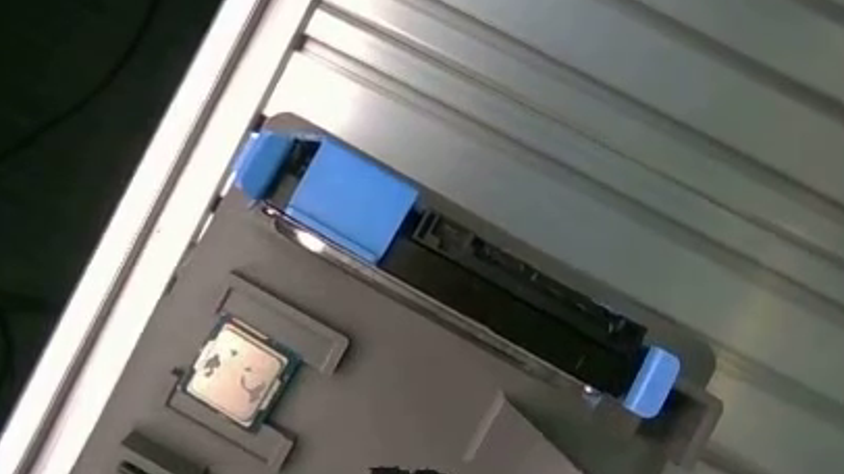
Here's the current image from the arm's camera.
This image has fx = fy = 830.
Question: Quick check: the processor chip located at (240,373) wider than 2 cm?
A) Yes
B) No
Answer: A

Question: distance from camera to the processor chip located at (240,373)?
A) 84.9 cm
B) 135.4 cm
C) 33.3 cm
D) 53.2 cm
Answer: C

